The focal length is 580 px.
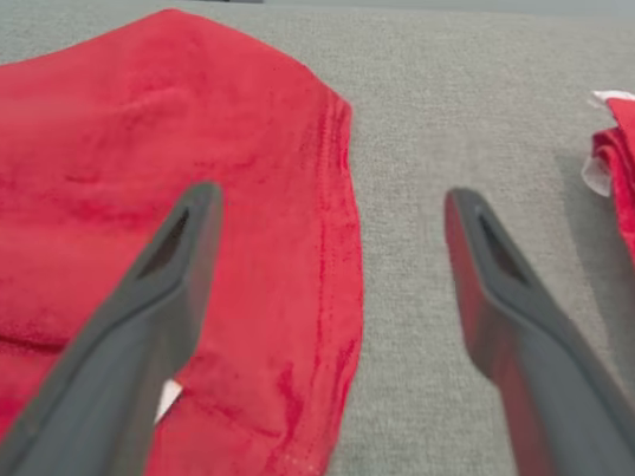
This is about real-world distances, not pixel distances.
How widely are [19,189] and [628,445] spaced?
8.07 inches

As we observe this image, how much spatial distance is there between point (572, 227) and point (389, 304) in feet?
0.304

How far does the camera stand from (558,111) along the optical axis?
302mm

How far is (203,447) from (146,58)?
6.58 inches

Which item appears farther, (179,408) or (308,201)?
(308,201)

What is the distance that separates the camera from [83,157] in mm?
225

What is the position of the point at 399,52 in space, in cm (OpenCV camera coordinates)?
(4.9, -11.3, 34.0)

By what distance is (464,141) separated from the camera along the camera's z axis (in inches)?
11.11

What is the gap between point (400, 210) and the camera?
0.251m

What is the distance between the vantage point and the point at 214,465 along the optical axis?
182 millimetres

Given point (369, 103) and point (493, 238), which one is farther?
point (369, 103)

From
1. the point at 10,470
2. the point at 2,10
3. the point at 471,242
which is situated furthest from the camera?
the point at 2,10

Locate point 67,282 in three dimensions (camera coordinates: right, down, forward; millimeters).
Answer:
(-80, 14, 191)

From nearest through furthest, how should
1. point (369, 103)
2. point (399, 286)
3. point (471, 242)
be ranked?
point (471, 242) → point (399, 286) → point (369, 103)

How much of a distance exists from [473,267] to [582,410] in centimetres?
2.7

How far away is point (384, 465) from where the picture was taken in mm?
189

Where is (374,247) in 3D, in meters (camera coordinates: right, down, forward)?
(0.023, 0.003, 0.238)

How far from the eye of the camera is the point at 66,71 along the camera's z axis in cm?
26.1

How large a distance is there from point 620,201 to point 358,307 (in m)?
0.106

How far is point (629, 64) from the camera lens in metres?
0.342

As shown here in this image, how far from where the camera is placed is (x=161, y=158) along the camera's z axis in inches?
9.28

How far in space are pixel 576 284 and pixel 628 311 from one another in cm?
2.1

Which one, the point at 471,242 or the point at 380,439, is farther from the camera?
the point at 380,439
